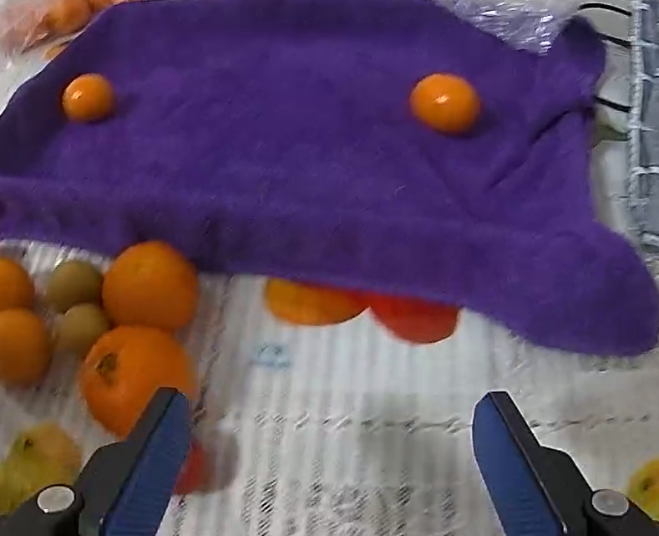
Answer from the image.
- What distance separates the purple towel at 287,166 from the camera (inches)?
- Close to 10.2 inches.
- Checking: how far is the spot at pixel 259,235 from my camera right now (inches)?
- It's 8.1 inches away.
- Let me know the depth of the spot at pixel 312,334. In inches, please.
- Around 8.1 inches.
- In terms of distance to the camera, which is greater: the spot at pixel 45,227 or the spot at pixel 517,47?
- It would be the spot at pixel 517,47.
- Estimate how far the spot at pixel 473,518 lies from the purple towel at 287,166 in the physical scene. In inches, please.
- Roughly 7.3 inches in a straight line.
- I'd like the distance from the camera to the spot at pixel 473,518. In inches, please.
- It's about 6.1 inches away.
- Given 10 inches, is the spot at pixel 132,289 nearer the camera than that? Write 1 for yes and 0 for no.
- 1
- Quick one: depth of the spot at pixel 222,473 (inches)?
- Maybe 6.8 inches.
